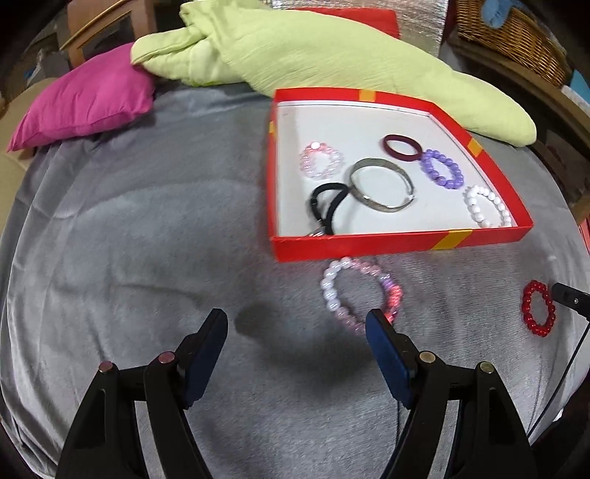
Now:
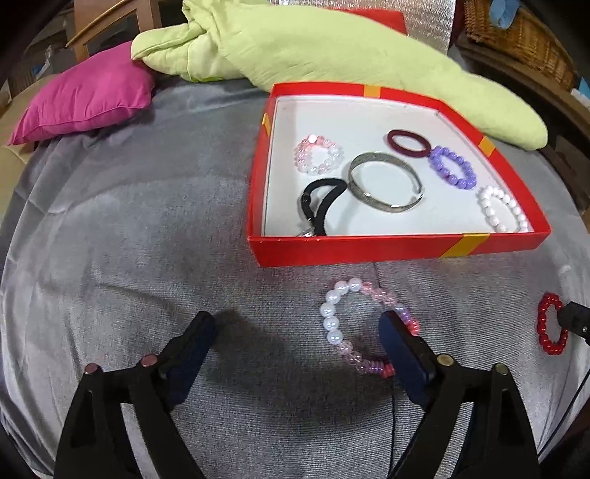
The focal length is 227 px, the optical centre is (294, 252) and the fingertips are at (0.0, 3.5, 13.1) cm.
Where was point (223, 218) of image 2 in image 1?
[241, 220]
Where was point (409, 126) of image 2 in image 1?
[402, 130]
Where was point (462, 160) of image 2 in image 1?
[451, 162]
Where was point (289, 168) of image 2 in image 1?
[296, 173]
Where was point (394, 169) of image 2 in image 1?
[389, 172]
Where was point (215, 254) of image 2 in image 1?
[237, 251]
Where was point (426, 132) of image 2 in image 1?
[418, 136]
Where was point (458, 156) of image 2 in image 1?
[448, 158]
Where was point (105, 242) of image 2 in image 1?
[125, 244]
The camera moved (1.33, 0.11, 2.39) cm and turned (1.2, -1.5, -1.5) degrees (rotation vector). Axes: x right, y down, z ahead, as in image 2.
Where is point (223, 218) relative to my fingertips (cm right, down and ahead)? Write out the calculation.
Match in image 1: (241, 220)
Lens distortion: small
Without the rotation = (241, 220) rotated by (-1.2, 1.5, 1.5) degrees = (248, 224)
Shift in x = 248 - 223 = 25 px
Pixels from centre = 248 - 294 = -46 px
Depth = (focal length * move right - pixels from centre * move ahead) / shift = (227 * 1.33 - (-46) * 2.39) / 25 = (301.91 - (-109.94)) / 25 = 411.85 / 25 = 16.5 cm
Right of the camera: about -5.4 cm
Down from the camera: about -2.6 cm
Offset = (right, down, depth) - fingertips = (-5.4, -2.6, 16.5) - (0.0, 3.5, 13.1) = (-5.4, -6.1, 3.4) cm
Between the fingers? no
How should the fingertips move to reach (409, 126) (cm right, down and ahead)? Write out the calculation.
Match in image 1: (402, 130)
Lens distortion: too large to triangulate
Estimated depth: about 22.5 cm
Right of the camera: about 14.4 cm
Down from the camera: about -15.9 cm
Offset = (right, down, depth) - fingertips = (14.4, -15.9, 22.5) - (0.0, 3.5, 13.1) = (14.4, -19.4, 9.4) cm
Between the fingers? no
